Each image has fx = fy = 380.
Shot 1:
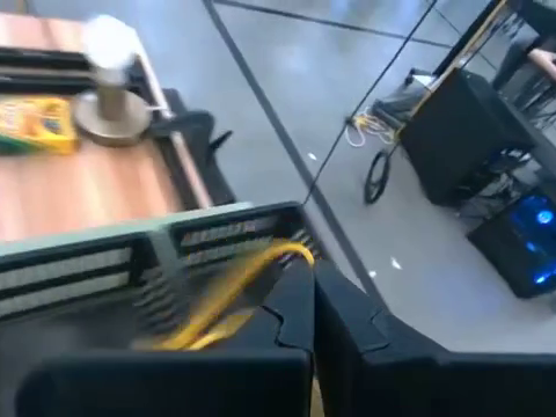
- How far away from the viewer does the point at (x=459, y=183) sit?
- 6.8 ft
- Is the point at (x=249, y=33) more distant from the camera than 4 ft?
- Yes
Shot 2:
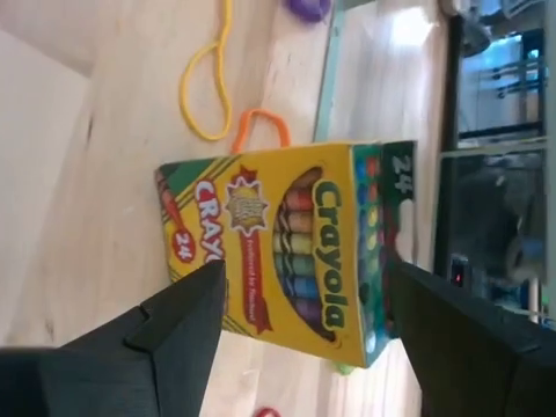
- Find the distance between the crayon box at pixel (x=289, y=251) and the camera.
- 0.4 ft
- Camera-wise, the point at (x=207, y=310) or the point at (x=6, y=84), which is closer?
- The point at (x=207, y=310)
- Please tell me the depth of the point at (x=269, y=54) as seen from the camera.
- 0.8 ft
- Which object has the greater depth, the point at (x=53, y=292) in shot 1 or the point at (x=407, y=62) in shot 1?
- The point at (x=407, y=62) in shot 1
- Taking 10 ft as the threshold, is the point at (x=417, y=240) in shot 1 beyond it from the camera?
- No
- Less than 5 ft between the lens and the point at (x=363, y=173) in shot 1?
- No
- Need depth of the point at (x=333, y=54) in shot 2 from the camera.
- 1.0 ft
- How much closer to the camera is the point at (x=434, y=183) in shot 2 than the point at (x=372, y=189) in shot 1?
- 4.9 ft
